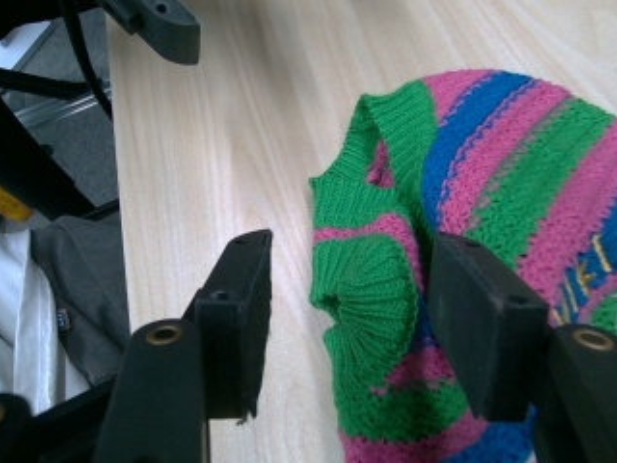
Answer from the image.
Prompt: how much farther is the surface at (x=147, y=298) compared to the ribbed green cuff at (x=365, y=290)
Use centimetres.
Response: 7.2

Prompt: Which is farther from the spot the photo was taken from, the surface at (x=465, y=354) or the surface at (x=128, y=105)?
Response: surface at (x=128, y=105)

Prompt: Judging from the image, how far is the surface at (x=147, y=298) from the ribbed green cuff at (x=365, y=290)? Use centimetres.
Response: 11.8

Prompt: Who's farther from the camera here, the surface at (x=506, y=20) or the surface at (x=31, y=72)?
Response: surface at (x=31, y=72)

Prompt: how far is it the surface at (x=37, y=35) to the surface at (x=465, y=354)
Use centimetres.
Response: 166.5

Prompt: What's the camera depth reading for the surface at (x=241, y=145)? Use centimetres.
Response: 21.7

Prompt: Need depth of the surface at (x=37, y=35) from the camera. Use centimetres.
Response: 132.7

